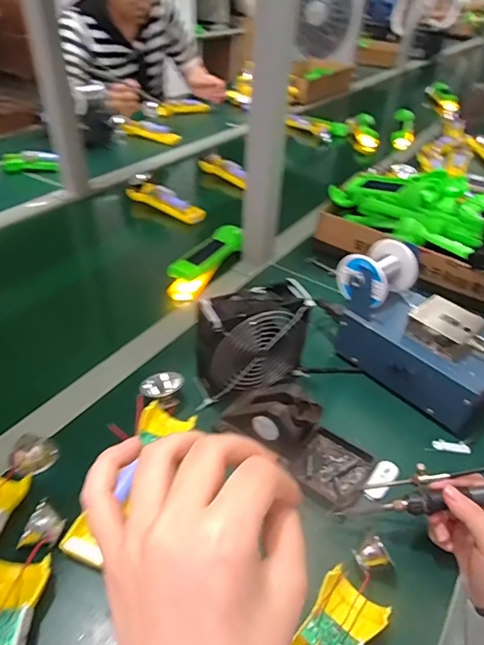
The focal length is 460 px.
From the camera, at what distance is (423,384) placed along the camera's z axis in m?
0.51

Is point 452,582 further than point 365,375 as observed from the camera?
No

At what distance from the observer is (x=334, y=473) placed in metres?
0.45

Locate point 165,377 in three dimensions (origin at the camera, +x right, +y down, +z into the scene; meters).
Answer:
(-0.086, 0.062, 0.514)

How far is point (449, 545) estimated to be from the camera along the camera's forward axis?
1.243 feet

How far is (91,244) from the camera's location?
3.636 feet

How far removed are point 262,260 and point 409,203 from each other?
0.827ft

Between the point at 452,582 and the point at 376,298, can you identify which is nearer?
the point at 452,582

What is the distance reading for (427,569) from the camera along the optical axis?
391mm

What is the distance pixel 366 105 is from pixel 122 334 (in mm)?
1819

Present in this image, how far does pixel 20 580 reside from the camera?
0.34 meters

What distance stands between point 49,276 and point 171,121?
714mm

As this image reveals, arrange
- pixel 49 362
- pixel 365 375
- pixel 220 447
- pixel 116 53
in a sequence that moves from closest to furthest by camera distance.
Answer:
1. pixel 220 447
2. pixel 365 375
3. pixel 49 362
4. pixel 116 53

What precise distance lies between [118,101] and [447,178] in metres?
0.86

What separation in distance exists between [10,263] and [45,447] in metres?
0.68

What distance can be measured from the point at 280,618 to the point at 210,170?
1.02 meters

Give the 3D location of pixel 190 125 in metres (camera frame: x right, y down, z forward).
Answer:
(-0.164, -0.628, 1.512)

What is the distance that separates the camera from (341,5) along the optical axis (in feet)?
6.17

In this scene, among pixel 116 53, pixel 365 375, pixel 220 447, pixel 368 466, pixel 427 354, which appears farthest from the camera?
pixel 116 53

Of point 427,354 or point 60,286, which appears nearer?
point 427,354

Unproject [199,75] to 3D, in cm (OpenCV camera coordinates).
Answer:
(-14.7, -84.5, 163.4)

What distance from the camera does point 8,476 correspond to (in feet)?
1.41

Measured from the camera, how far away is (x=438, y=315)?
52.0cm
